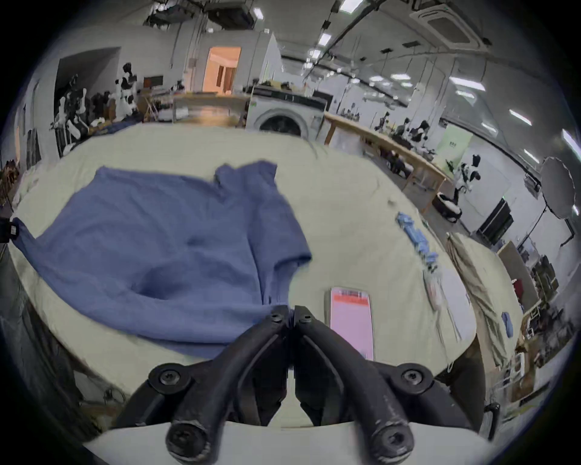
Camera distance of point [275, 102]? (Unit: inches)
41.5 in

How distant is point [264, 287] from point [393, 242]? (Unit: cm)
36.1 cm

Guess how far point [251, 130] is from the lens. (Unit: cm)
83.8 cm

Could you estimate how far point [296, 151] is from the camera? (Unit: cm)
69.5 cm

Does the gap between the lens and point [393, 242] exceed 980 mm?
No

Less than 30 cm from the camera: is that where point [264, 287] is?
Yes

